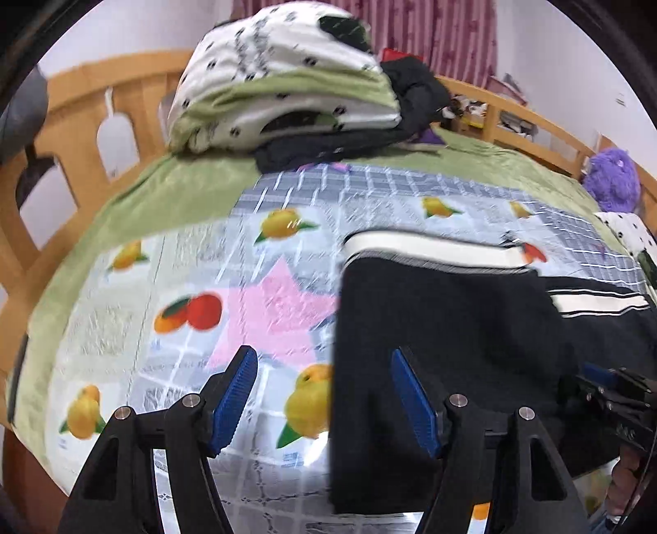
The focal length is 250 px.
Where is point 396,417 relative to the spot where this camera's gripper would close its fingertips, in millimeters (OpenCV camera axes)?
(49, 55, 19)

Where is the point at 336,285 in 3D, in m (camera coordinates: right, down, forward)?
(0.013, 0.001, 0.269)

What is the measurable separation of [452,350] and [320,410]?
116 millimetres

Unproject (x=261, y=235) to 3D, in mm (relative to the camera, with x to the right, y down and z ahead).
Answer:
(-84, -65, 325)

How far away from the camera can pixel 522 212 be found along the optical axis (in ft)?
1.334

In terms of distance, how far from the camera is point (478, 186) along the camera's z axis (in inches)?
18.47

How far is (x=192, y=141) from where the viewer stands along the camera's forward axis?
1.761 feet

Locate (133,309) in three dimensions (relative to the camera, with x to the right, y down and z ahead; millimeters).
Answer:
(-226, 29, 235)

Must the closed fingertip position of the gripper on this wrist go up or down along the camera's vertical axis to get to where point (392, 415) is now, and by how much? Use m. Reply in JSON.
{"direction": "down", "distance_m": 0.054}

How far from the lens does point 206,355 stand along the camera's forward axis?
0.206 m

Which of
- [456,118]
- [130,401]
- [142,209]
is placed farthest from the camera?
[456,118]

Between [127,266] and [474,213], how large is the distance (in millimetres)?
565

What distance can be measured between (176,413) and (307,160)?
521mm

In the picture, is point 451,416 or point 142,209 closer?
point 451,416

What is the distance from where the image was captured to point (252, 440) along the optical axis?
15.7 centimetres

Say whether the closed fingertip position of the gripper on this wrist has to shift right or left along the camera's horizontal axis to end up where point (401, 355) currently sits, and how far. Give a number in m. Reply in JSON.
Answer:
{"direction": "right", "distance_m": 0.034}

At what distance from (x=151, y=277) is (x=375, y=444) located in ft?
1.022

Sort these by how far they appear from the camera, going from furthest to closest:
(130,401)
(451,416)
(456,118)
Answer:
1. (456,118)
2. (130,401)
3. (451,416)

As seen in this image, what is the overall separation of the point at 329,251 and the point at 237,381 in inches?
9.13

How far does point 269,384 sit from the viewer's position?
19.1 centimetres

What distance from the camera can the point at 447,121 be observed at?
1.403m

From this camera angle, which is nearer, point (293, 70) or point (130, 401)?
point (130, 401)

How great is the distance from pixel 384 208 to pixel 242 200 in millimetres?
231

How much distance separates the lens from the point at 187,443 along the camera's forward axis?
0.052 metres

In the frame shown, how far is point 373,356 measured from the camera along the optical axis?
179 millimetres

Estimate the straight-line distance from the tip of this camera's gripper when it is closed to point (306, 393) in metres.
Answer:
0.077

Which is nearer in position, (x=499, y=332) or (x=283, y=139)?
(x=499, y=332)
